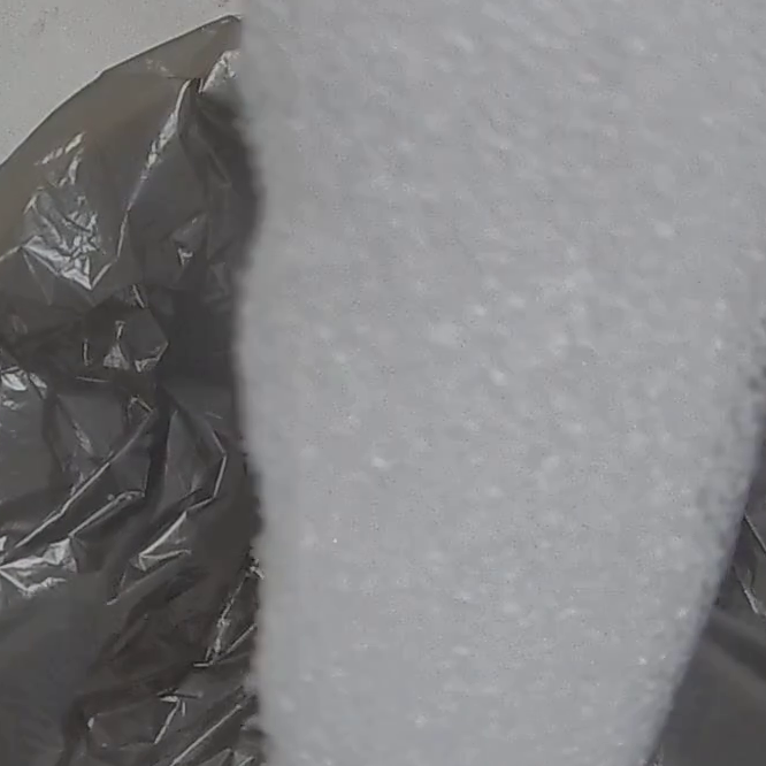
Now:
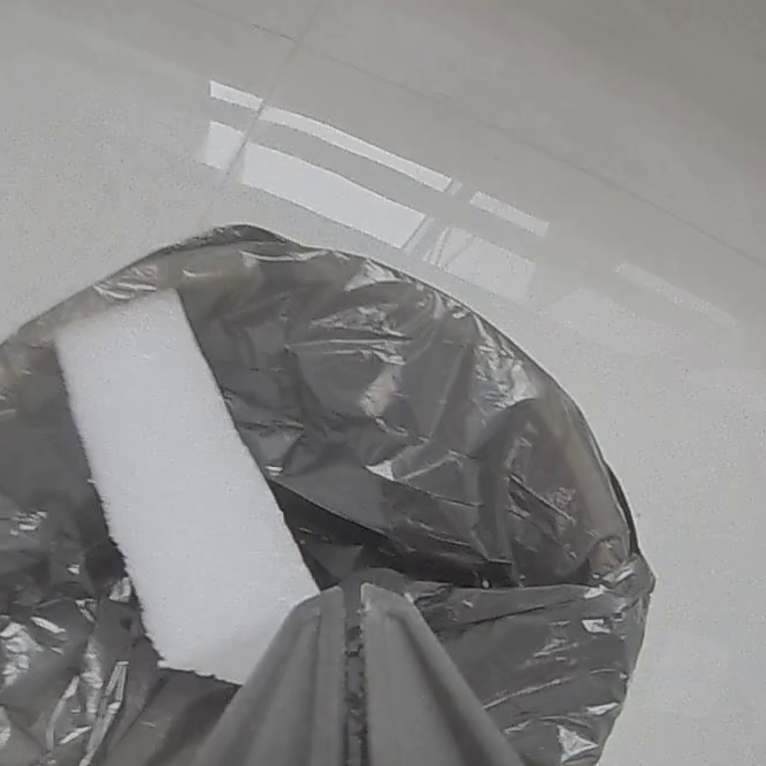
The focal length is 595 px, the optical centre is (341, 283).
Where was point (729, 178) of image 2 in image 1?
out of view
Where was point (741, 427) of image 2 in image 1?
out of view
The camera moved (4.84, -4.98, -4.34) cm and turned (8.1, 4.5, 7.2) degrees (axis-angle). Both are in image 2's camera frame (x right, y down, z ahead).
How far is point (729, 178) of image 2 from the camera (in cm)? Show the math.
In image 1: out of view, so can't triangulate
Depth ~ 51.7 cm
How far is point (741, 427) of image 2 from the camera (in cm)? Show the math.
In image 1: out of view, so can't triangulate
Depth ~ 45.5 cm
